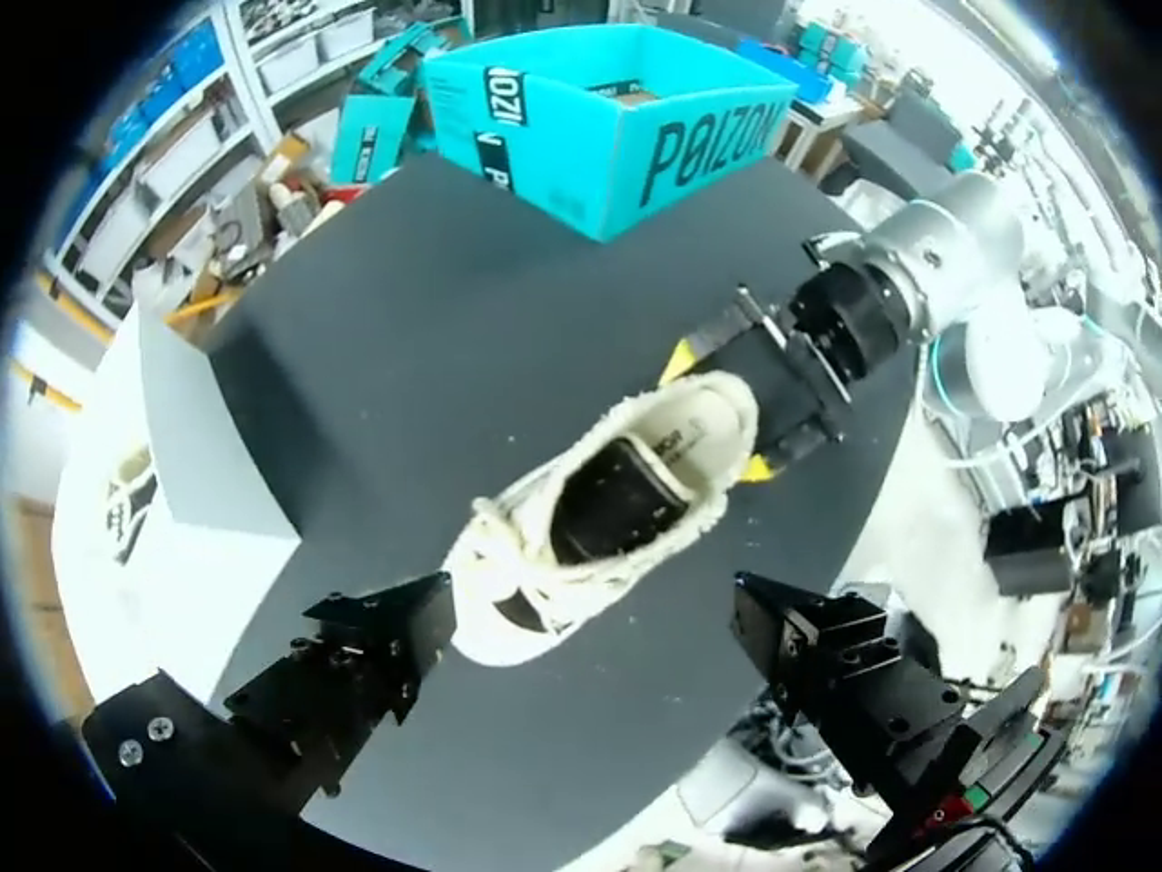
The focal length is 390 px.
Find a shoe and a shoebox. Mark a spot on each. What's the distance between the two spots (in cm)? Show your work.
Shoe: at (551, 553), depth ≈ 19.2 cm
Shoebox: at (603, 122), depth ≈ 21.1 cm
Difference across the image ≈ 29.8 cm
Depth difference = 21.1 - 19.2 = 1.9 cm
Distance = √(difference across the image² + depth difference²) = √(29.8² + 1.9²) = 29.9 cm
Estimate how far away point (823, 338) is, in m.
0.211
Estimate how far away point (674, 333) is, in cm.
32.2
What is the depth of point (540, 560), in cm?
18.6
